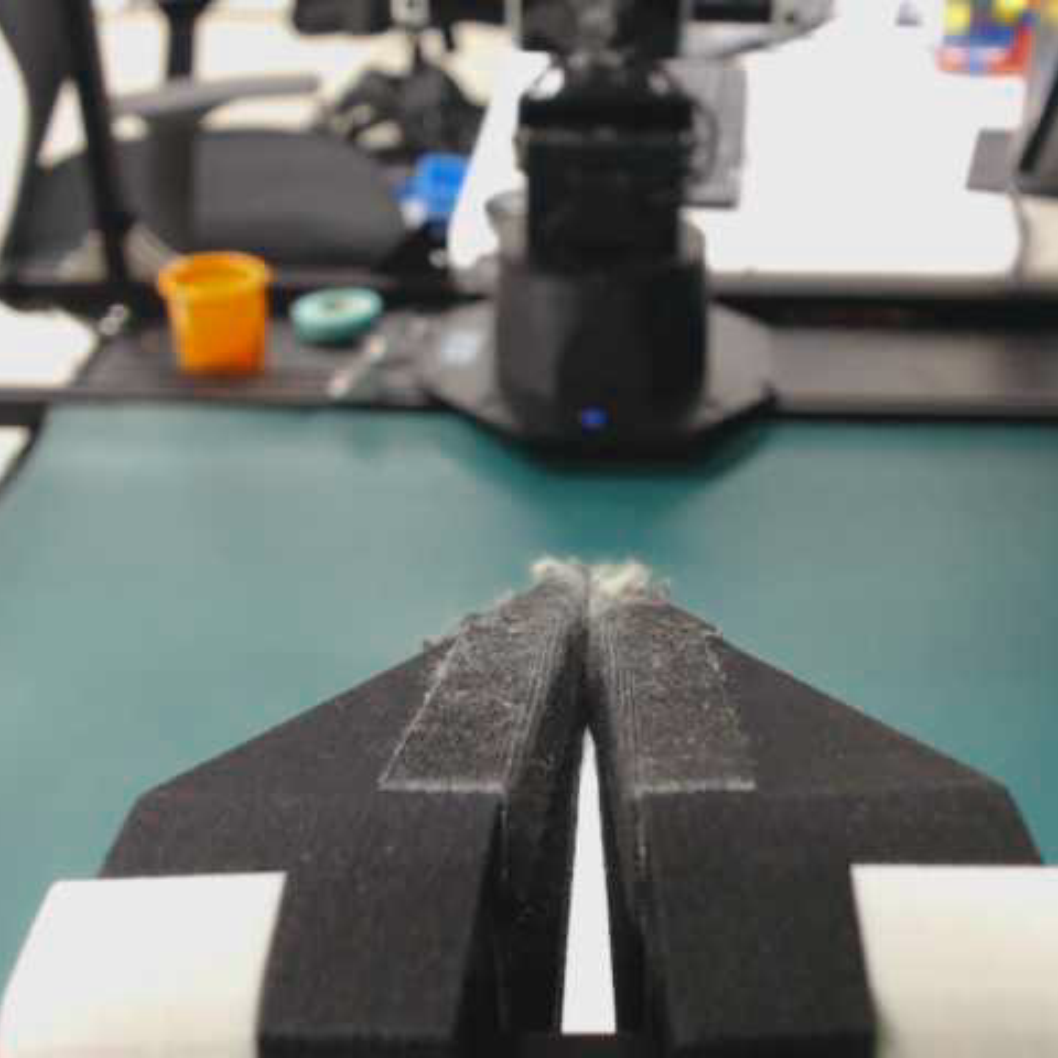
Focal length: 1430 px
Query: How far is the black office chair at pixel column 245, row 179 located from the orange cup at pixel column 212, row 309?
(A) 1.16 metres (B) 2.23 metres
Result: (A) 1.16 metres
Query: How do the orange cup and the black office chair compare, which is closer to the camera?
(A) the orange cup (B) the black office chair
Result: (A) the orange cup
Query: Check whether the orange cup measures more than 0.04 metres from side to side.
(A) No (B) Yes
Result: (B) Yes
